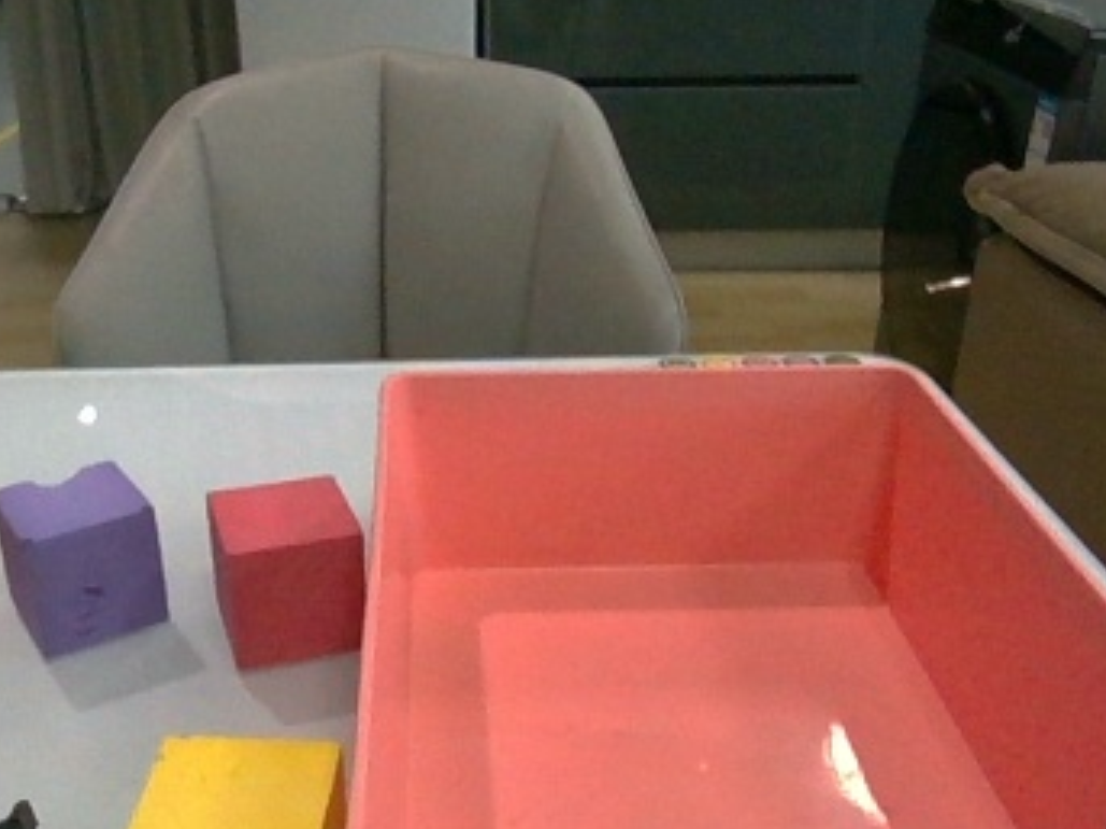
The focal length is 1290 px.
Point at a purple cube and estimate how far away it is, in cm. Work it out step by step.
Position in the image: (79, 540)
Edges: (64, 482), (104, 641)
Size in the image = √((104 - 64)² + (641 - 482)²) = 164 px
Physical size ≈ 7.4 cm
Distance from the camera = focal length · physical size / size in the image = 1290 · 7.4 / 164 = 58.2 cm
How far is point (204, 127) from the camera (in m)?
1.002
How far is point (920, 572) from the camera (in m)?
0.558
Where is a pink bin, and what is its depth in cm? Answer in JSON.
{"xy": [759, 717], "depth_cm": 52.9}
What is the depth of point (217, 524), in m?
0.556
